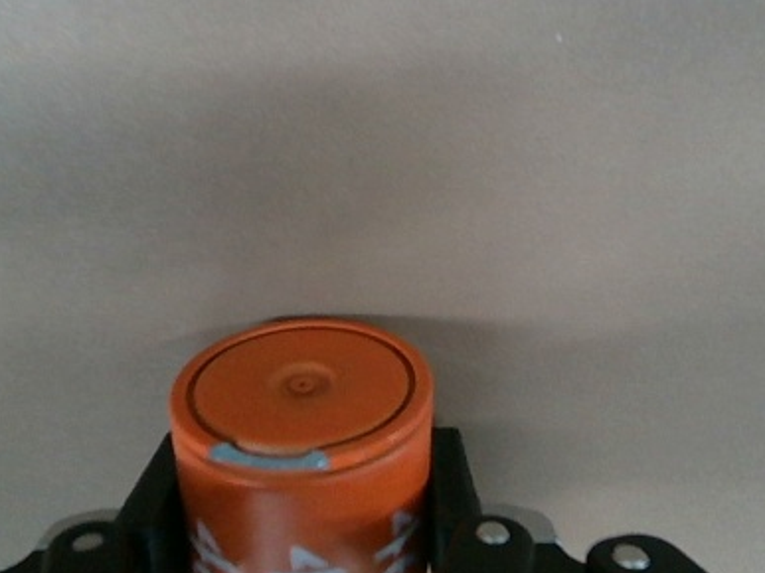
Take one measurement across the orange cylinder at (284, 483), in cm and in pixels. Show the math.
Actual size ~ 4.0 cm
Endpoints: (180, 483), (425, 483)
Size in the image = 425 - 180 = 245 px
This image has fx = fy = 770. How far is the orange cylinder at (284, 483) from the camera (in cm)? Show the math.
Distance from the camera = focal length * actual size / size in the image = 770 * 4.0 / 245 = 12.6 cm
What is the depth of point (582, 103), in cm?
14.0
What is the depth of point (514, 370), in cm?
15.7
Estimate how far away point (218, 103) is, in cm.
14.2
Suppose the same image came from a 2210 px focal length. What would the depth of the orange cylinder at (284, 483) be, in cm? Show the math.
Distance from the camera = focal length * actual size / size in the image = 2210 * 4.0 / 245 = 36.1 cm
